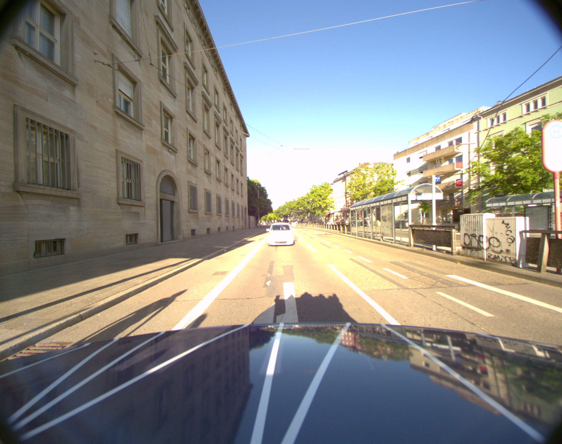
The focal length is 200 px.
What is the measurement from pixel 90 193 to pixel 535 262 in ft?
46.6

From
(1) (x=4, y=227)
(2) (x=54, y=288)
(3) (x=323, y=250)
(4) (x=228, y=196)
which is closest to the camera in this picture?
(2) (x=54, y=288)

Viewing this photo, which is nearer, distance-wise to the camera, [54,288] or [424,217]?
[54,288]

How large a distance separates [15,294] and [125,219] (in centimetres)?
538

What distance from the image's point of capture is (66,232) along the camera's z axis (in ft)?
22.3

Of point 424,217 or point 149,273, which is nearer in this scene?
point 149,273

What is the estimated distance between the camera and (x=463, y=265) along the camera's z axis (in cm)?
623

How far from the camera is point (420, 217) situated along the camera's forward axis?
37.2 metres

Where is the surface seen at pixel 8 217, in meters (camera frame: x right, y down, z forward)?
(-7.43, -0.19, 5.35)

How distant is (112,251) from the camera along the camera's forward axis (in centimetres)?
857

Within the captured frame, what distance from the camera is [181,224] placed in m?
14.3

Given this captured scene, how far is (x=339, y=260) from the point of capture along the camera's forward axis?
823cm

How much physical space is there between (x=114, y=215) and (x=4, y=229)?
137 inches

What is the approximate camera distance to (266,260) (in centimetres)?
858

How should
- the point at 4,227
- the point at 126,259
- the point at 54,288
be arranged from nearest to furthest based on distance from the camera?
the point at 54,288 < the point at 4,227 < the point at 126,259

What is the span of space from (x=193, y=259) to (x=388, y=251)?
30.4ft

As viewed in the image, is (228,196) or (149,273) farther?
(228,196)

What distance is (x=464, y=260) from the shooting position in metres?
6.70

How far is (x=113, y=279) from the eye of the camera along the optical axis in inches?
222

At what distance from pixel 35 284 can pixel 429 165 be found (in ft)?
151

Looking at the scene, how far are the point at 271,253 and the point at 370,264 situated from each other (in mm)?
4901

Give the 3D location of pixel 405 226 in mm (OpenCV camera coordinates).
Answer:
(20376, 443, 32495)

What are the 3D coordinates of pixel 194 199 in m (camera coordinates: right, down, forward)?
(-7.31, -2.09, 16.39)
